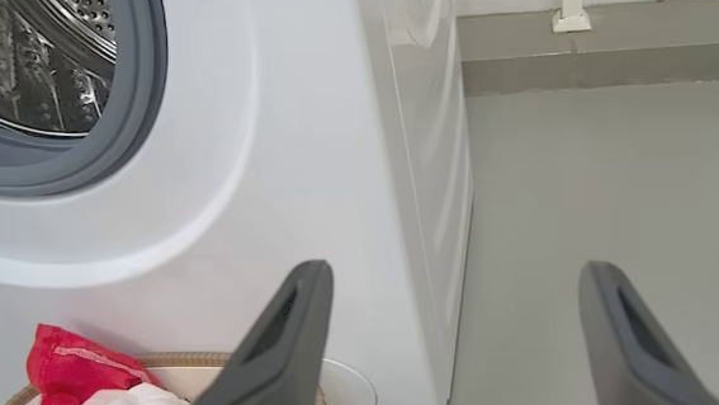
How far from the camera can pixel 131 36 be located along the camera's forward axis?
44.5 cm

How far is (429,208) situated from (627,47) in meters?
0.827

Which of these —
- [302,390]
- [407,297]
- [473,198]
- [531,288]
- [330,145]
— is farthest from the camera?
[473,198]

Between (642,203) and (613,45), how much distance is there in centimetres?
45.4

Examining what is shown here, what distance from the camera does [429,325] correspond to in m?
0.566

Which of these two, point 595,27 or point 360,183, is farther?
point 595,27

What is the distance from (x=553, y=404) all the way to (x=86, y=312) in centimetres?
47.4

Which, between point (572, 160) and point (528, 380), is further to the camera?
point (572, 160)

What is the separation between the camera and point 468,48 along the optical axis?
4.330 ft

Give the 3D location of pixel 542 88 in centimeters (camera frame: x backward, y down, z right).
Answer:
(-127.8, -23.9, 37.8)

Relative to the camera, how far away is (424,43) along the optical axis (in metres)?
0.588

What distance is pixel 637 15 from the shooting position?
132.3cm

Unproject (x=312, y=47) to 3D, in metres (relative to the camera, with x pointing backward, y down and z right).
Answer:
(-0.404, -0.097, -0.030)

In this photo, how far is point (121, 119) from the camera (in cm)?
48.5

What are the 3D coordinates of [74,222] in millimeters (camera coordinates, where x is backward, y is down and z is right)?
(-564, 18, -245)

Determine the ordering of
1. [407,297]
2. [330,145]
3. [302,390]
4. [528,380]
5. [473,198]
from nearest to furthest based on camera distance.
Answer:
[302,390] < [330,145] < [407,297] < [528,380] < [473,198]

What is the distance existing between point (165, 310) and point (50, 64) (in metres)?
0.467

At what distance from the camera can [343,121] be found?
430 millimetres

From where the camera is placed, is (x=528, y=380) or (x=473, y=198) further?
(x=473, y=198)

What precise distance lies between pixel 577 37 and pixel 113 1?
3.521 feet

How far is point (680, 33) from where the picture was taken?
3.934 ft

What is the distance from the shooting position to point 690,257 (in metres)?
0.784

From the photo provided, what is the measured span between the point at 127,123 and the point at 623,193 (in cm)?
72.8
